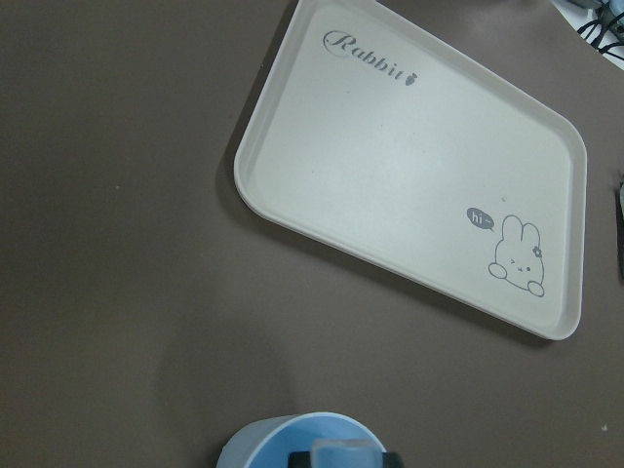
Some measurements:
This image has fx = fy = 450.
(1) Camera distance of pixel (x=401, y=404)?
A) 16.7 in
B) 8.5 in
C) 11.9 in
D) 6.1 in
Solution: C
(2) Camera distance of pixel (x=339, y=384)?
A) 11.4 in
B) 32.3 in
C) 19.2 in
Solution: A
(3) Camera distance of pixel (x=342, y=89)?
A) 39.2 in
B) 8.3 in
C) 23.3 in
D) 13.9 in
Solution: D
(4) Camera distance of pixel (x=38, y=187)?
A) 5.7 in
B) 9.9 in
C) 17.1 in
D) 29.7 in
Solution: B
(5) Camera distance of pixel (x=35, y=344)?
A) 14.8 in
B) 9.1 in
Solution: B
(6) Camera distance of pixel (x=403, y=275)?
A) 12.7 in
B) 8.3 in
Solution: A
